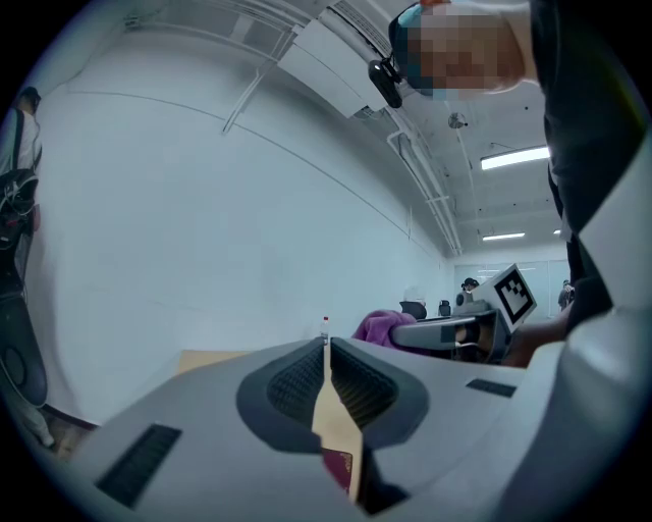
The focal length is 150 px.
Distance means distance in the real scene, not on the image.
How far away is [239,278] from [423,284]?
2.992 meters

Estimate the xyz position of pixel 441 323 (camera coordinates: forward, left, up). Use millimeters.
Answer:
(149, -136, -74)

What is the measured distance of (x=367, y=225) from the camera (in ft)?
5.148

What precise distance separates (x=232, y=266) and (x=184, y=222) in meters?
0.354

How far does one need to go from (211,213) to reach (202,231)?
0.114m

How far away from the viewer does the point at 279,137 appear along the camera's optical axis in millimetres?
972

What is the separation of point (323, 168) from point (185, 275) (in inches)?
50.41

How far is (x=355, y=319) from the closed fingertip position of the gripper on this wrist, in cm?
138.3

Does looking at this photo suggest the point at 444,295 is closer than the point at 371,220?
No

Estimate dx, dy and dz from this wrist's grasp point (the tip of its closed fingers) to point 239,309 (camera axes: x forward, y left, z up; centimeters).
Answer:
(67.7, 49.6, -22.2)

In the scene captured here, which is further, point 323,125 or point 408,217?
point 408,217

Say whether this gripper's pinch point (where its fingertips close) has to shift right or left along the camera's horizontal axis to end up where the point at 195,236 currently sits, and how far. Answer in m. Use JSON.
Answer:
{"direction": "left", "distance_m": 0.693}

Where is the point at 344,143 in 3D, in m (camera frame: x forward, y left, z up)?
(1.448, -0.210, 1.301)

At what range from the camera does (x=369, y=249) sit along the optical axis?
61.76 inches

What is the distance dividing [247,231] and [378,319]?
879 millimetres

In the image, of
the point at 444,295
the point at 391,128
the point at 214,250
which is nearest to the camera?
the point at 214,250

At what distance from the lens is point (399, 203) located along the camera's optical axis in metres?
2.166

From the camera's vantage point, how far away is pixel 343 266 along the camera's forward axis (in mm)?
1315

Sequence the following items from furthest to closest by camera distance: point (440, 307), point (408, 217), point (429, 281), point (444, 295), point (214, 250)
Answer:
point (444, 295) → point (440, 307) → point (429, 281) → point (408, 217) → point (214, 250)

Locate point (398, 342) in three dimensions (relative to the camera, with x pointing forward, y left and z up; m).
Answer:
(0.166, -0.090, -0.100)

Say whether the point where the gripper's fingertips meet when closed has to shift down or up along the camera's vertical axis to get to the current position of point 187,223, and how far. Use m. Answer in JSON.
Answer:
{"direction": "up", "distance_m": 0.249}

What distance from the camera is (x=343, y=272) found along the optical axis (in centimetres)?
131.1

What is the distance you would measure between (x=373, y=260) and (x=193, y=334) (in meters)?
1.607

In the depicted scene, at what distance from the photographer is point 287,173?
1017mm

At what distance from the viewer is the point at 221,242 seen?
74.9 centimetres

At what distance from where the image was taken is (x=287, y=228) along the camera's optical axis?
3.303 feet

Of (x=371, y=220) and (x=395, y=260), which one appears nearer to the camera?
(x=371, y=220)
